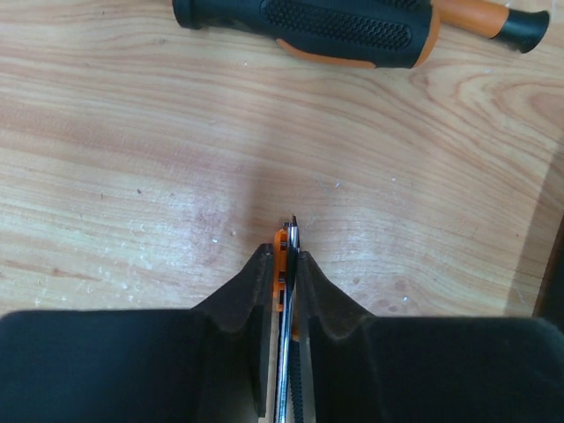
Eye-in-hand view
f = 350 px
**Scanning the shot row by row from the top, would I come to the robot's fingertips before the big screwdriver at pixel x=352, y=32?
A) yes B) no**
B

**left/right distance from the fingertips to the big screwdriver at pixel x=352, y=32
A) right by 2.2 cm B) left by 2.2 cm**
A

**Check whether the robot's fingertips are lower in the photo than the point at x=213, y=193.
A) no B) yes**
B

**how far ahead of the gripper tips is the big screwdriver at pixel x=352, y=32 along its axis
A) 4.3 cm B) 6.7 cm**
A

